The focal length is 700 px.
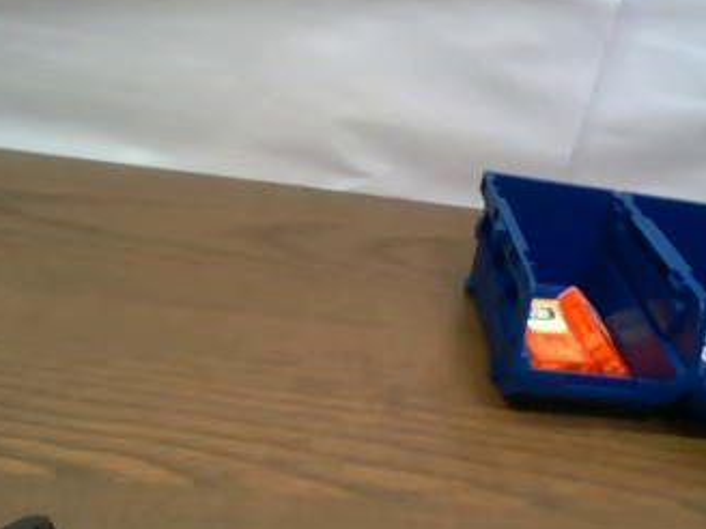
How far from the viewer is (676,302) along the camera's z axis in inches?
14.76

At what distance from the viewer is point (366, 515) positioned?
1.014 feet

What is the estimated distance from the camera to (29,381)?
0.360 m

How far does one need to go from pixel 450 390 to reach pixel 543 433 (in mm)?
57

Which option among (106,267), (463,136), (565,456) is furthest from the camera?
(463,136)

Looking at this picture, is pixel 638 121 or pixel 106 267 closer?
pixel 106 267

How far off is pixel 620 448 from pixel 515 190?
186 millimetres

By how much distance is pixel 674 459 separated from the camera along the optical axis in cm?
36.7

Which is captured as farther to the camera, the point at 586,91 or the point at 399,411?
the point at 586,91

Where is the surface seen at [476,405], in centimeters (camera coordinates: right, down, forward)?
(7.1, 8.0, 38.8)

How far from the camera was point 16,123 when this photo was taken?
58.9cm

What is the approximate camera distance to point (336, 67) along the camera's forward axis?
556mm

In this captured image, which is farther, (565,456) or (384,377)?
(384,377)

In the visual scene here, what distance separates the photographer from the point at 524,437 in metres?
0.369

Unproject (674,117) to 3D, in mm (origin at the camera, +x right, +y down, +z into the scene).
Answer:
(266, -121, 570)

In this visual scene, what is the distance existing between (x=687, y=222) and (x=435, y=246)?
18.5 cm

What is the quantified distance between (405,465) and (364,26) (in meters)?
0.344

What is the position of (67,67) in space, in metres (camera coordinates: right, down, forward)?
(-0.222, -0.153, 0.565)

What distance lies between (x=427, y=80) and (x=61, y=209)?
294 millimetres

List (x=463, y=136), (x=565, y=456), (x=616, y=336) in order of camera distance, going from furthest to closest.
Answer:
(x=463, y=136) > (x=616, y=336) > (x=565, y=456)

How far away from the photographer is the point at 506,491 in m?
0.333

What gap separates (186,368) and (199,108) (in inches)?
10.53

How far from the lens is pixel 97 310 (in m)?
0.421
